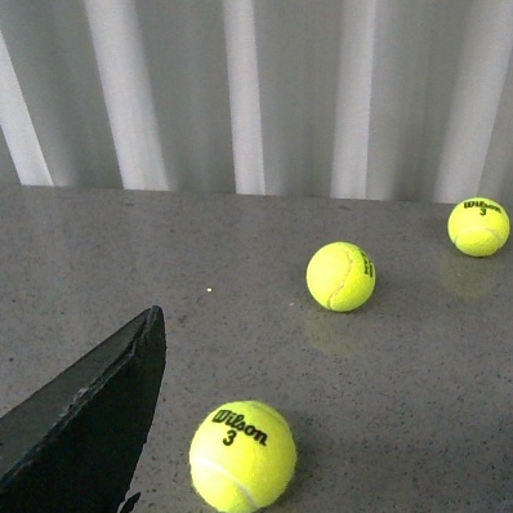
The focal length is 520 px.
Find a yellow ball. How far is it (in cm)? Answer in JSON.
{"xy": [340, 277], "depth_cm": 48.0}
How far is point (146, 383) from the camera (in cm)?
9.0
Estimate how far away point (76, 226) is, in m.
0.622
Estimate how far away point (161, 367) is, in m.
0.100
